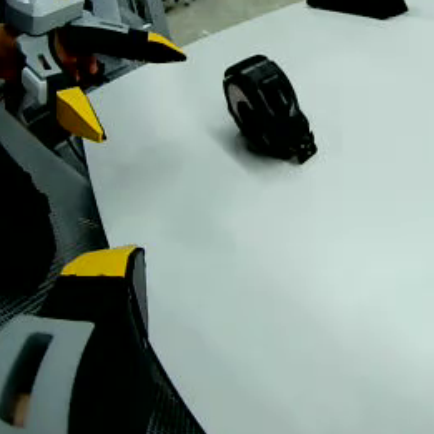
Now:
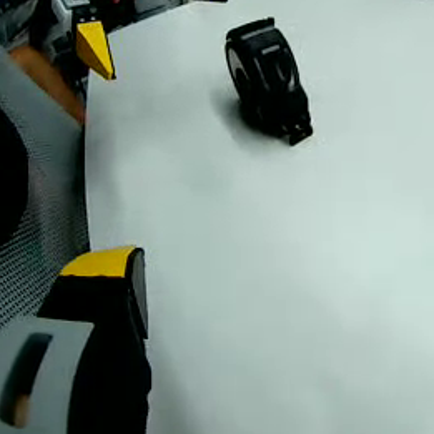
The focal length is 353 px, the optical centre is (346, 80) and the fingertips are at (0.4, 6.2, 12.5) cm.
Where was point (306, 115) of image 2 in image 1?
[308, 135]
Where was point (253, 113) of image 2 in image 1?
[259, 140]
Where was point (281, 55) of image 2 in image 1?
[281, 83]
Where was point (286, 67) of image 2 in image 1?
[287, 93]
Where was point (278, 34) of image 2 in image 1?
[274, 65]
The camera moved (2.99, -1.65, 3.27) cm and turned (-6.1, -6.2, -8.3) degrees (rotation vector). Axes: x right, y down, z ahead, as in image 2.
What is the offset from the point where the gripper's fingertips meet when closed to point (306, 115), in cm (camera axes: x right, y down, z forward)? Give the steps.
Same point in image 1: (308, 135)
Lens distortion: small
Corrected for the turn = (308, 135) rotated by (6.1, 6.2, 8.3) degrees = (342, 94)
Disparity in x = 342 - 306 = 36 px
Pixels from centre = 342 - 346 = -4 px
Depth = (focal length * move right - pixels from centre * move ahead) / disparity = (353 * 2.99 - (-4) * 3.27) / 36 = (1055.47 - (-13.08)) / 36 = 1068.55 / 36 = 29.7 cm
Right of the camera = (x - centre x) * depth / focal length = (306 - 346) * 29.7 / 353 = -3.4 cm
Down from the camera = (y - centre y) * depth / focal length = (115 - 80) * 29.7 / 353 = 2.9 cm
From the fingertips = (right, down, depth) - fingertips = (-3.4, 2.9, 29.7) - (0.4, 6.2, 12.5) = (-3.8, -3.3, 17.2) cm
Is that point where the fingertips would close? no
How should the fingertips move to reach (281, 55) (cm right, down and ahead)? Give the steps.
Same point in image 1: (281, 83)
Lens distortion: small
Corrected for the turn = (281, 83) rotated by (6.1, 6.2, 8.3) degrees = (322, 39)
Disparity in x = 322 - 281 = 41 px
Pixels from centre = 322 - 346 = -24 px
Depth = (focal length * move right - pixels from centre * move ahead) / disparity = (353 * 2.99 - (-24) * 3.27) / 41 = (1055.47 - (-78.48)) / 41 = 1133.95 / 41 = 27.7 cm
Right of the camera = (x - centre x) * depth / focal length = (281 - 346) * 27.7 / 353 = -5.1 cm
Down from the camera = (y - centre y) * depth / focal length = (55 - 80) * 27.7 / 353 = -2.0 cm
From the fingertips = (right, down, depth) - fingertips = (-5.1, -2.0, 27.7) - (0.4, 6.2, 12.5) = (-5.5, -8.2, 15.2) cm
Is that point where the fingertips would close? no
